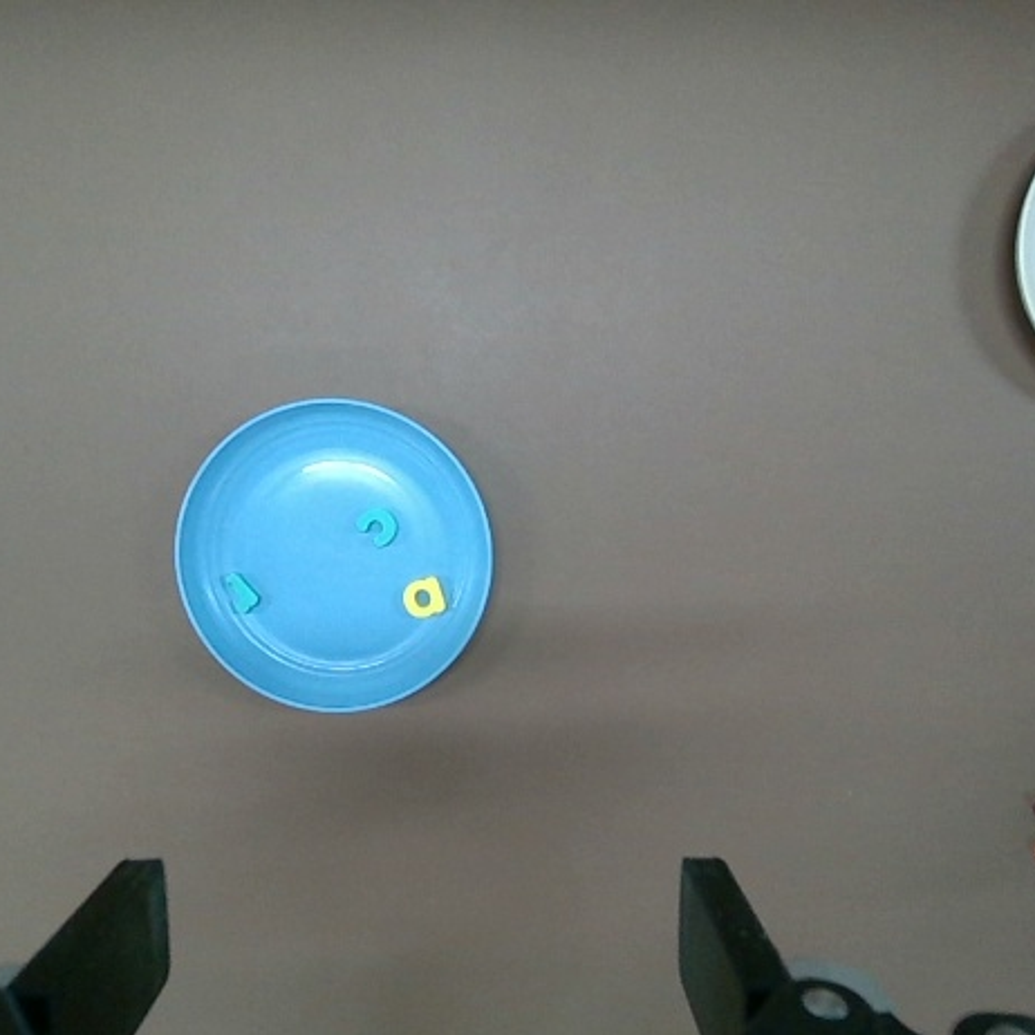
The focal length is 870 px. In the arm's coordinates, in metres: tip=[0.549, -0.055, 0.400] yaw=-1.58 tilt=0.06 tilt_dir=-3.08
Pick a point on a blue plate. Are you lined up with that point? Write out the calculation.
Blue plate: pixel (274, 482)
Going straight down, the gripper lands at: (463, 554)
Gap right in the image ≈ -0.119 m
Gap up in the image ≈ 0.049 m
Image right, in the arm's axes = (cos(yaw), sin(yaw)) = (cos(-1.58), sin(-1.58)) = (-0.009, -1.000)
Image up, in the arm's axes = (-sin(yaw), cos(yaw)) = (1.000, -0.009)
Move = gap right × image right + gap up × image up = -0.119 × (-0.009, -1.000) + 0.049 × (1.000, -0.009) = (0.050, 0.119) m
Goal = tip + move = (0.549, -0.055) + (0.050, 0.119) = (0.599, 0.064) m
Distance to move = √(0.050² + 0.119²) = 0.129 m
Lined up (within 0.02 m)? 0.129 ≥ 0.02, so no
